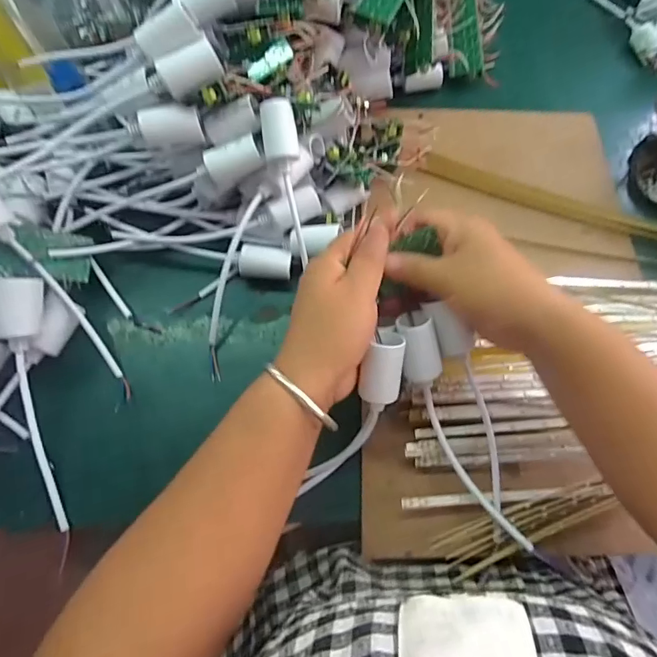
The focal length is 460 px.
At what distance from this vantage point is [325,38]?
413 millimetres

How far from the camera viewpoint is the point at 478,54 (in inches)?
19.10

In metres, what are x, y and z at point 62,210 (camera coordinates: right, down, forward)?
(-0.225, -0.102, 0.404)

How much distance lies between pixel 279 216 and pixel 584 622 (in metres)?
0.331

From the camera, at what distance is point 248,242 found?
405 millimetres

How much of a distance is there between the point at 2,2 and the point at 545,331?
1.593ft

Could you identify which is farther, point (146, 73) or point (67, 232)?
point (67, 232)

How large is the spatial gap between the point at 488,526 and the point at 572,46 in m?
0.582

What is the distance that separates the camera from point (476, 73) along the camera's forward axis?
19.20 inches

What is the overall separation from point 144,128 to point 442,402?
30.7 centimetres

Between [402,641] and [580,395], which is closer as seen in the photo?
[402,641]

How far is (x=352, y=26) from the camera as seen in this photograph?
0.421 m

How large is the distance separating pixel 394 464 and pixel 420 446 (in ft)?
0.101

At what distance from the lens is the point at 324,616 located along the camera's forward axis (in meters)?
0.231

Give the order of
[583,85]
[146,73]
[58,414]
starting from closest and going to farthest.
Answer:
[146,73] < [58,414] < [583,85]

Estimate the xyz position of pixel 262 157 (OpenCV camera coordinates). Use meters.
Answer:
(-0.051, -0.137, 0.360)

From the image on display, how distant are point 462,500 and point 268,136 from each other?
0.311 metres

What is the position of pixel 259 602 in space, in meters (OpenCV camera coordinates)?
(-0.050, 0.205, 0.364)

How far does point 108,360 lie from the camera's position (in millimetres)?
393

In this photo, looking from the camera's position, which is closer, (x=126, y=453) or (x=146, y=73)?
(x=146, y=73)

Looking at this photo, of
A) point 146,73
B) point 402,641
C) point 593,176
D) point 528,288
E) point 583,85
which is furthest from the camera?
point 583,85

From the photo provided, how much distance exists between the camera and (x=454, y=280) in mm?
294

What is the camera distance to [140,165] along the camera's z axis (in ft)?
1.419
